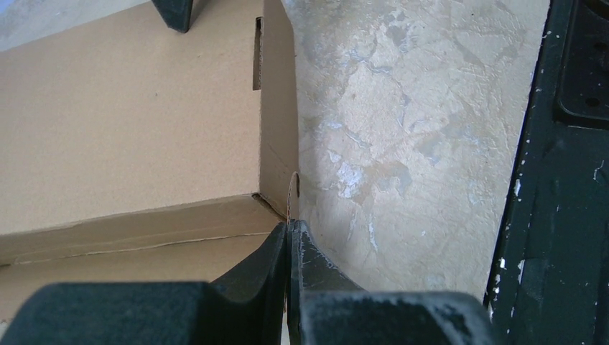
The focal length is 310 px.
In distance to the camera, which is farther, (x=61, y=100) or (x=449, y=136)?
(x=61, y=100)

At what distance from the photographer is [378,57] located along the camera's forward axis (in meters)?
0.236

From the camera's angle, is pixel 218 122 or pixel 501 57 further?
pixel 501 57

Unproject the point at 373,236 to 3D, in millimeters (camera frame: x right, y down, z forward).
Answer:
(38, 37, 181)

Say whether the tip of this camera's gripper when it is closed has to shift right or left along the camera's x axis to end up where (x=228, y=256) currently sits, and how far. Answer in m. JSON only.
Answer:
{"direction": "left", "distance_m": 0.041}

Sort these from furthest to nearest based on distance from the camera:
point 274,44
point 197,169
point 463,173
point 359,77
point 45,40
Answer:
point 45,40, point 359,77, point 274,44, point 463,173, point 197,169

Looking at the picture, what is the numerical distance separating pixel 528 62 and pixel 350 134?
0.124m

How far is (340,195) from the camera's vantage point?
0.197 m

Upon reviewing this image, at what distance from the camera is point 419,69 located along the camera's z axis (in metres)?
0.222

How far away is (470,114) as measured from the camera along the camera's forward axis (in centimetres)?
19.6

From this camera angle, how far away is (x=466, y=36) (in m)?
0.222

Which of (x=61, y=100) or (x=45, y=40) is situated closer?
(x=61, y=100)

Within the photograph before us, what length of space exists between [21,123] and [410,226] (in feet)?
0.900

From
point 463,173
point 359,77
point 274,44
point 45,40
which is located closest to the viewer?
point 463,173

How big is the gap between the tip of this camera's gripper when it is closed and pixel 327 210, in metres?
0.051

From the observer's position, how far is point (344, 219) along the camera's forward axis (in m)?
0.190

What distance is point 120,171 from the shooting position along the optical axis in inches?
6.72

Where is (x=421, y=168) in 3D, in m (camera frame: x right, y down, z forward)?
(0.069, -0.003, 0.191)

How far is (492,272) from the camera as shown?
0.157 metres

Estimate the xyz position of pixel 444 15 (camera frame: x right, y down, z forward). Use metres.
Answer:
(0.105, -0.121, 0.236)

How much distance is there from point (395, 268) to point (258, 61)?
141mm

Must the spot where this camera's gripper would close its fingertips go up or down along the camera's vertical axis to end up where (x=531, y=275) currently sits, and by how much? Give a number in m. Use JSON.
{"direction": "down", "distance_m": 0.025}

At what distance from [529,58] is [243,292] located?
231 mm

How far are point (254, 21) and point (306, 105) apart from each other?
0.069 m

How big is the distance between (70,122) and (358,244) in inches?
7.95

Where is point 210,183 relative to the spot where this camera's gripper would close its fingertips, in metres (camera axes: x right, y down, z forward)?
(-0.040, -0.020, 0.002)

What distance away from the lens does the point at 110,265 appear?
0.206 metres
